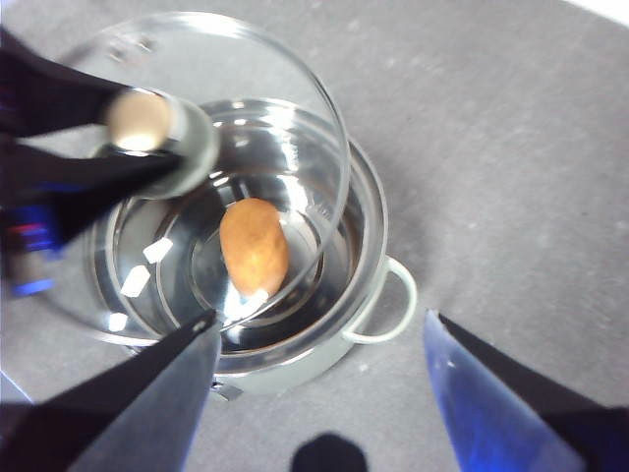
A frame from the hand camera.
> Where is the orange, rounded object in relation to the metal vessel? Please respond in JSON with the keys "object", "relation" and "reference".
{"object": "orange rounded object", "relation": "in", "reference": "pot"}
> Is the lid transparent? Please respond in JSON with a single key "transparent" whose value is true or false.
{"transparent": true}
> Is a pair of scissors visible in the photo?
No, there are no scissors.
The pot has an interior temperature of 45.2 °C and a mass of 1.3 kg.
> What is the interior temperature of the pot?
The interior temperature of the pot is 45.2 °C.
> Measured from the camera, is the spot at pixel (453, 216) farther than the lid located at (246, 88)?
No
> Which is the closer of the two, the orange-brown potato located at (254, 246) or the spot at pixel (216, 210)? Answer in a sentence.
The orange-brown potato located at (254, 246) is nearer.
